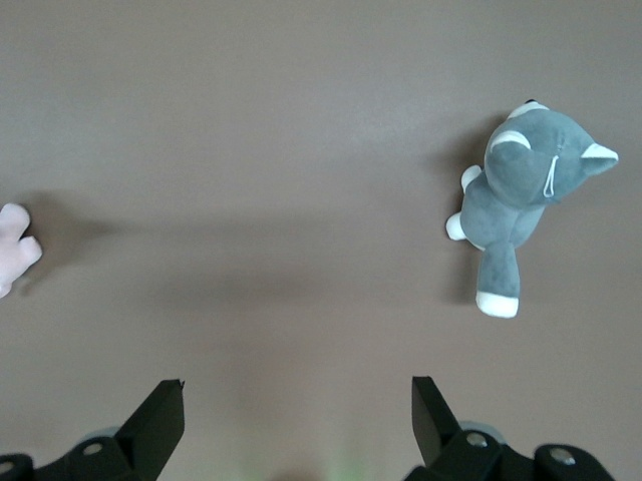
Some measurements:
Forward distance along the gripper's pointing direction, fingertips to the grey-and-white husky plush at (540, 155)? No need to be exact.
270 mm

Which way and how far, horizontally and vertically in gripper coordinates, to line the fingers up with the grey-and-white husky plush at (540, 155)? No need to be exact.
Right 250 mm and up 123 mm

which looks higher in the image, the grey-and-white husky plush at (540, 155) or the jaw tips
The grey-and-white husky plush at (540, 155)

